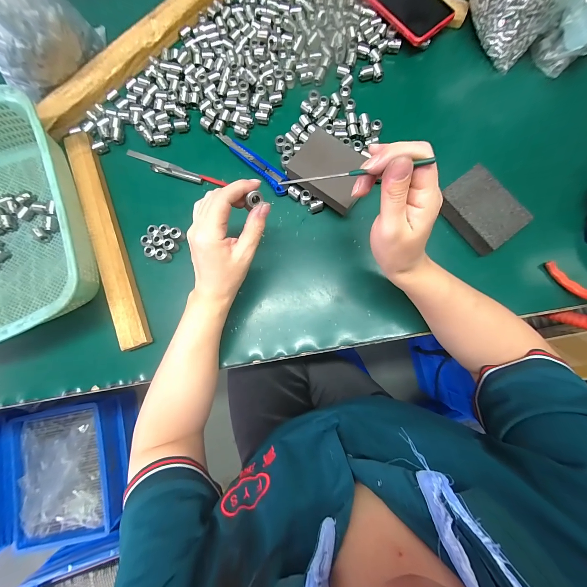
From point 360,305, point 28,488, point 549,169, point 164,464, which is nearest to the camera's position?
point 164,464

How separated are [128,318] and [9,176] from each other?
285 mm

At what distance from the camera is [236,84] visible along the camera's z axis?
1.266 ft

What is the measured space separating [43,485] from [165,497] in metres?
0.97

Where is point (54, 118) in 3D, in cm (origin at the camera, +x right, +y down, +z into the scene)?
(-34.4, -25.2, 37.6)

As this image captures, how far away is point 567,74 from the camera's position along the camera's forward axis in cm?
39.0

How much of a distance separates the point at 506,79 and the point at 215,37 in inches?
17.98

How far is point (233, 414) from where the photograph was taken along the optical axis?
1.448ft

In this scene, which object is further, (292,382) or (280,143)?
(292,382)

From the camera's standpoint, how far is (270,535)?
0.20 meters

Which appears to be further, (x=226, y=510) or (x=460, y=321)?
(x=460, y=321)

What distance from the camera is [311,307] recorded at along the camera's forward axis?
350 millimetres

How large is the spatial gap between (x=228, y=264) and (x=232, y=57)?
339 mm

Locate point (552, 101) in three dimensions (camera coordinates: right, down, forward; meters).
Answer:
(0.394, -0.292, 0.398)

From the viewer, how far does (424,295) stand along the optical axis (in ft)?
0.90

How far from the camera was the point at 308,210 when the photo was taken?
1.210 feet

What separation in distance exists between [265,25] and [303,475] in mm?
596

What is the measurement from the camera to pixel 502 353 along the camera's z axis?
275 mm

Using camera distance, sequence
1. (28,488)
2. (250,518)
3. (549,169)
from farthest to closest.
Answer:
(28,488) → (549,169) → (250,518)

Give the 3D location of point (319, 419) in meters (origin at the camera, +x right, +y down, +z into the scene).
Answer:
(0.028, 0.139, 0.288)

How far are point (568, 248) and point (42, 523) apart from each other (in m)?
1.47

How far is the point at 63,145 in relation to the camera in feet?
1.24

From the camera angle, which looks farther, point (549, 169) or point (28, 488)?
point (28, 488)
